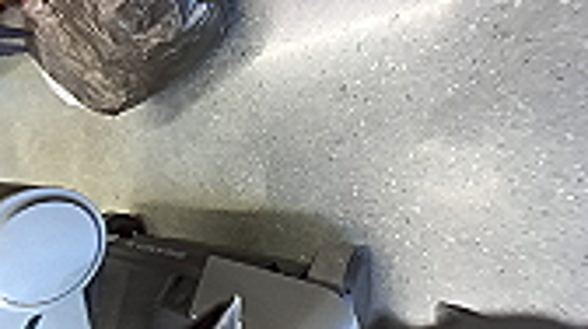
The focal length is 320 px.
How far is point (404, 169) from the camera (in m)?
0.486
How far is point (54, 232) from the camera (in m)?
0.332
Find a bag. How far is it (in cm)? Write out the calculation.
Pixel: (127, 50)
Endpoints: (36, 57), (197, 57)
Size in pixels = 197 - 36 = 161 px
Real size ≈ 27.9 cm
Distance from the camera = focal length * real size / size in pixels = 320 * 27.9 / 161 = 55.5 cm
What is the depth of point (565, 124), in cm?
38.8
